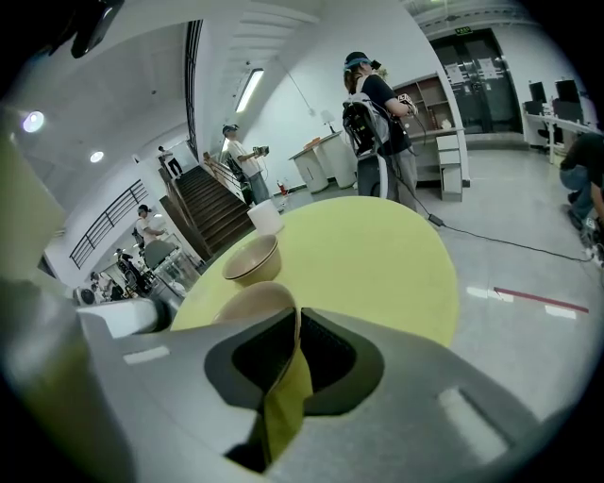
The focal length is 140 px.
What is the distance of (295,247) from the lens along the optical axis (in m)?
0.308

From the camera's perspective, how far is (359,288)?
0.527ft

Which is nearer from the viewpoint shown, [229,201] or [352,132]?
[352,132]

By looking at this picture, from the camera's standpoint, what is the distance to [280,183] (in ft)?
13.058

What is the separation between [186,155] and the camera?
5048 millimetres

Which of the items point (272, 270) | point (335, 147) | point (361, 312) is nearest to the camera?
point (361, 312)

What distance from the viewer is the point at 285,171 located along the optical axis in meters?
3.508

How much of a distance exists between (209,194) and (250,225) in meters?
1.955

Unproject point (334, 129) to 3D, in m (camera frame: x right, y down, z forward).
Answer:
(0.554, -1.698, 1.906)

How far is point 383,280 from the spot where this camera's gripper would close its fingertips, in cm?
11.7

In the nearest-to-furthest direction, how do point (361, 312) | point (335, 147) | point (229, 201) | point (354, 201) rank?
point (361, 312), point (354, 201), point (335, 147), point (229, 201)

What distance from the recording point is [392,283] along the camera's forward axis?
14.4 cm

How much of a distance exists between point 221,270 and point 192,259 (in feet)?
7.903

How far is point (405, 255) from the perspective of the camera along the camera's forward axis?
0.540 feet

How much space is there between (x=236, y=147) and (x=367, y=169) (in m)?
1.939

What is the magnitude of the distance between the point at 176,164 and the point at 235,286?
7.041 metres

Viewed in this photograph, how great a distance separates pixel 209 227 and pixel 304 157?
7.757 feet

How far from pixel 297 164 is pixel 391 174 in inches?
70.43

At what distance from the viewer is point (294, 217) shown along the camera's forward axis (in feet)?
1.573

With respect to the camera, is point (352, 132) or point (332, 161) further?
point (332, 161)

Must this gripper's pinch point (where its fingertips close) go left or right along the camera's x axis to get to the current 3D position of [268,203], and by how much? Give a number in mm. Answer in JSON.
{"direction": "left", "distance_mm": 83}

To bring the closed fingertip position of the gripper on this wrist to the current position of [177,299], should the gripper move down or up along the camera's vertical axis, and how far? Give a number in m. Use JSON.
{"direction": "down", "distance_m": 0.805}

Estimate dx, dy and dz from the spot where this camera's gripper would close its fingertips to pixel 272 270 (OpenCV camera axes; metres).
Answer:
(-0.038, 0.002, 0.126)

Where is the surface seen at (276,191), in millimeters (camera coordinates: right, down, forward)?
(-717, -1489, 4426)

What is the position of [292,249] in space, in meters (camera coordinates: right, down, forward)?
(-0.016, 0.026, 0.308)

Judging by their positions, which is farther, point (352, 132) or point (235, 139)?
point (235, 139)

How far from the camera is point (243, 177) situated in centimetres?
220.8
